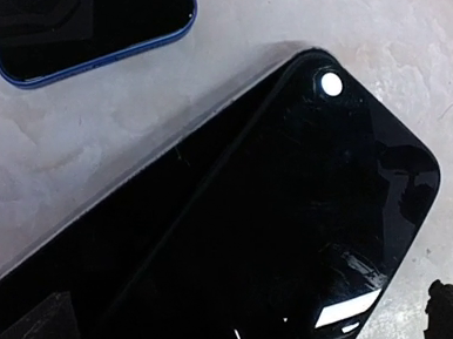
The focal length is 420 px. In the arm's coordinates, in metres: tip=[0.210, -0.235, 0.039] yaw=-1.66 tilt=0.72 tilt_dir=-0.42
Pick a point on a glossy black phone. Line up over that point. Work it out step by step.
Glossy black phone: at (258, 217)
Where the gripper would land: (231, 298)
Gap right in the image ≈ 0.009 m
Gap up in the image ≈ 0.025 m
Image right, in the arm's axes = (cos(yaw), sin(yaw)) = (cos(-1.66), sin(-1.66)) = (-0.089, -0.996)
Image up, in the arm's axes = (-sin(yaw), cos(yaw)) = (0.996, -0.089)
Move = gap right · image right + gap up · image up = 0.009 · (-0.089, -0.996) + 0.025 · (0.996, -0.089) = (0.024, -0.011) m
Goal = tip + move = (0.210, -0.235) + (0.024, -0.011) = (0.234, -0.246) m
Length of the move = √(0.024² + (-0.011)²) = 0.026 m
Lined up before moving (within 0.02 m)? 0.026 ≥ 0.02, so no
